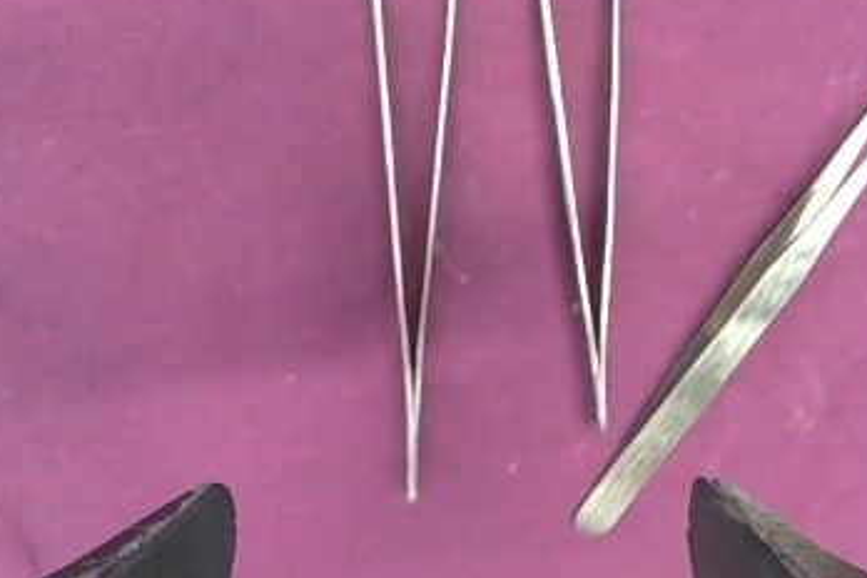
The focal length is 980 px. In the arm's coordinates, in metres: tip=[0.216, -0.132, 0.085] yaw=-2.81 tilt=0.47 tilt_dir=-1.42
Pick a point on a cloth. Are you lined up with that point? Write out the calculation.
Cloth: at (38, 43)
Going straight down, the gripper lands at: (444, 321)
Error right in the image ~ -0.077 m
Error up in the image ~ 0.059 m
Image right, in the arm's axes = (cos(yaw), sin(yaw)) = (cos(-2.81), sin(-2.81)) = (-0.946, -0.326)
Image up, in the arm's axes = (-sin(yaw), cos(yaw)) = (0.326, -0.946)
Move = error right * image right + error up * image up = -0.077 * (-0.946, -0.326) + 0.059 * (0.326, -0.946) = (0.092, -0.031) m
New position = tip + move = (0.216, -0.132) + (0.092, -0.031) = (0.308, -0.163) m
Length of the move = sqrt(0.092**2 + (-0.031)**2) = 0.097 m
Lined up (within 0.02 m)? 0.097 >= 0.02, so no
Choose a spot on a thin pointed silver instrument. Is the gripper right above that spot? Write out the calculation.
Thin pointed silver instrument: at (781, 262)
Going straight down, the gripper lands at: (444, 321)
Error right in the image ~ 0.073 m
Error up in the image ~ 0.014 m
Image right, in the arm's axes = (cos(yaw), sin(yaw)) = (cos(-2.81), sin(-2.81)) = (-0.946, -0.326)
Image up, in the arm's axes = (-sin(yaw), cos(yaw)) = (0.326, -0.946)
Move = error right * image right + error up * image up = 0.073 * (-0.946, -0.326) + 0.014 * (0.326, -0.946) = (-0.064, -0.037) m
New position = tip + move = (0.216, -0.132) + (-0.064, -0.037) = (0.152, -0.169) m
Length of the move = sqrt((-0.064)**2 + (-0.037)**2) = 0.074 m
Lined up (within 0.02 m)? 0.074 >= 0.02, so no
